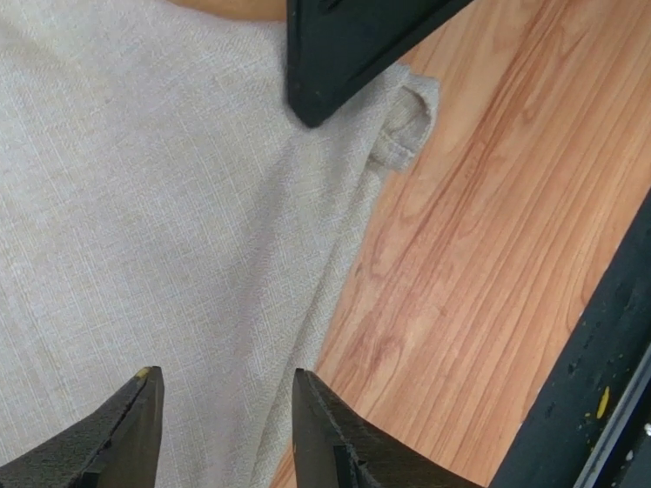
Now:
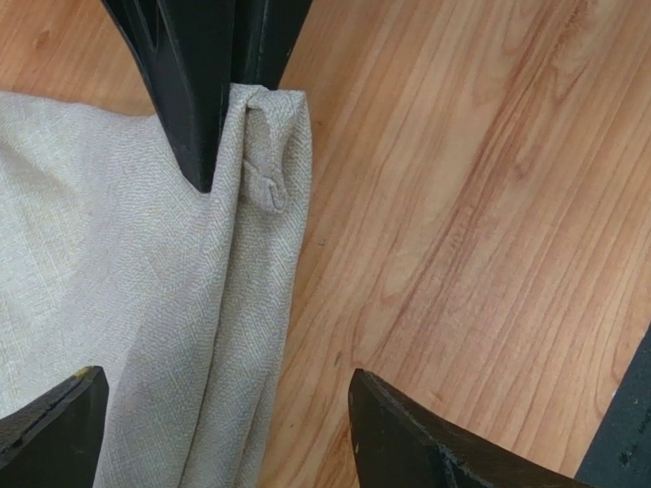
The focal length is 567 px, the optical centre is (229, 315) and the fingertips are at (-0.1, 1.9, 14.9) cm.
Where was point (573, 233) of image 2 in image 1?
[562, 177]
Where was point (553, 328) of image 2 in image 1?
[541, 256]
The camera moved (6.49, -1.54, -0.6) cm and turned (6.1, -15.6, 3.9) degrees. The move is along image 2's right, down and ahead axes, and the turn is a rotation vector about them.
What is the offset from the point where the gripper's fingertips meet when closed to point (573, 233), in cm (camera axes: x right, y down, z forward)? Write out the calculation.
In image 1: (562, 177)
Lens distortion: small
With the camera's turn undone = (562, 177) rotated by (-6.1, 15.6, -3.9) degrees = (791, 183)
Disparity in x = 791 - 573 = 218 px
Pixels from centre = 791 - 229 = 562 px
Depth = (focal length × move right - pixels from centre × move ahead) / disparity = (567 × 6.49 - 562 × (-0.6)) / 218 = (3679.83 - (-337.2)) / 218 = 4017.03 / 218 = 18.4 cm
Right of the camera = (x - centre x) × depth / focal length = (573 - 229) × 18.4 / 567 = 11.2 cm
Down from the camera = (y - centre y) × depth / focal length = (233 - 315) × 18.4 / 567 = -2.7 cm
Offset = (right, down, depth) - fingertips = (11.2, -2.7, 18.4) - (-0.1, 1.9, 14.9) = (11.3, -4.6, 3.5) cm
Between the fingers? no
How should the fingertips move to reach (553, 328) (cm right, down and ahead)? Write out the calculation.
In image 1: (541, 256)
Lens distortion: small
With the camera's turn undone = (541, 256) rotated by (-6.1, 15.6, -3.9) degrees = (776, 279)
Disparity in x = 776 - 553 = 223 px
Pixels from centre = 776 - 229 = 547 px
Depth = (focal length × move right - pixels from centre × move ahead) / disparity = (567 × 6.49 - 547 × (-0.6)) / 223 = (3679.83 - (-328.2)) / 223 = 4008.03 / 223 = 18.0 cm
Right of the camera = (x - centre x) × depth / focal length = (553 - 229) × 18.0 / 567 = 10.3 cm
Down from the camera = (y - centre y) × depth / focal length = (328 - 315) × 18.0 / 567 = 0.4 cm
Offset = (right, down, depth) - fingertips = (10.3, 0.4, 18.0) - (-0.1, 1.9, 14.9) = (10.4, -1.5, 3.1) cm
Between the fingers? no
